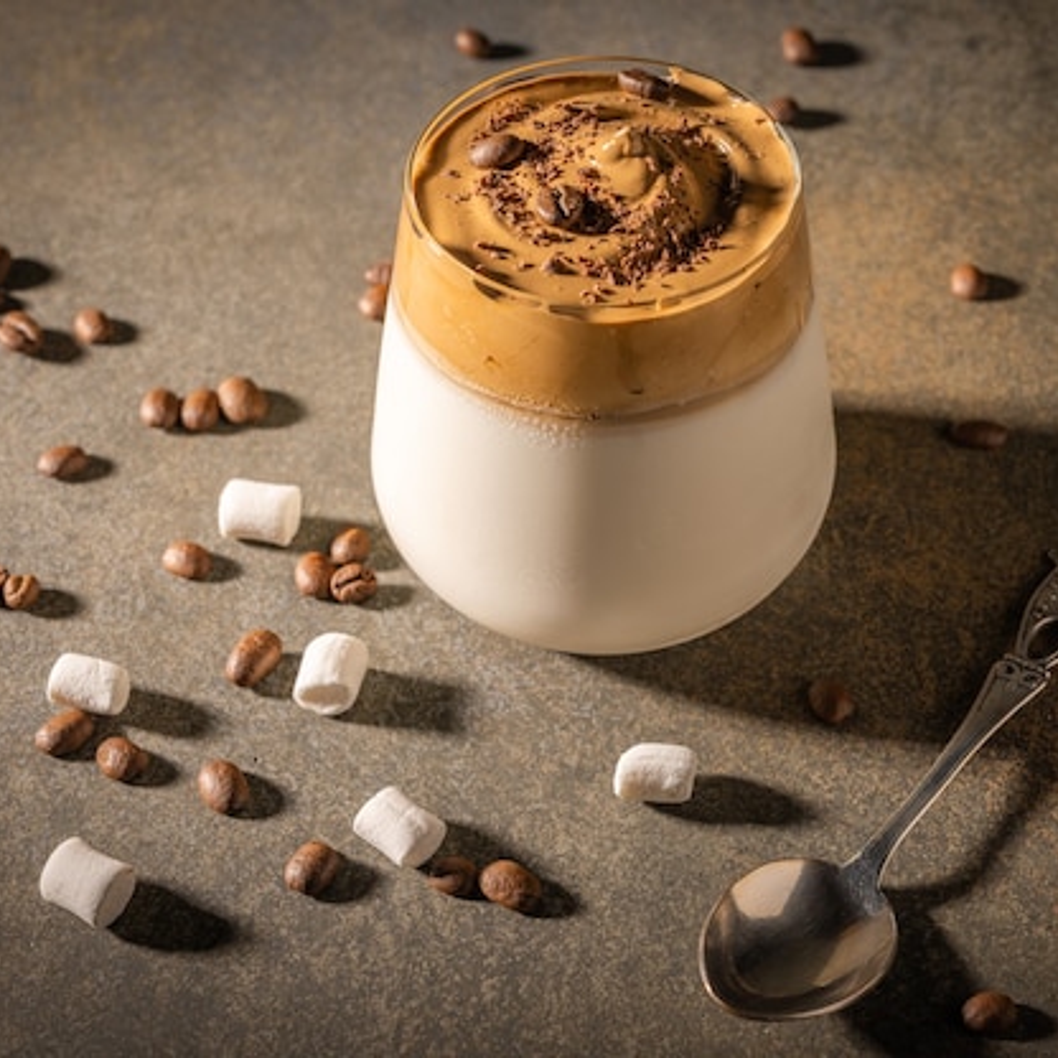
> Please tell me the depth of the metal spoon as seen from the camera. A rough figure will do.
Depth: 45 cm.
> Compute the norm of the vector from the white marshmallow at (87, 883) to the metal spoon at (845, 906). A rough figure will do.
That's roughly 13 cm.
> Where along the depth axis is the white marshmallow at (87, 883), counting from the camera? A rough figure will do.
Its depth is about 45 cm.
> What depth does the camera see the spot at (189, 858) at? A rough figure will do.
Maybe 47 cm.
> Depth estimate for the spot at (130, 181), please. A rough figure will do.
Roughly 59 cm.
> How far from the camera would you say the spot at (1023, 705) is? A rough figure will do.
About 48 cm from the camera.
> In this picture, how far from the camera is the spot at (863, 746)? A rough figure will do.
Maybe 48 cm.
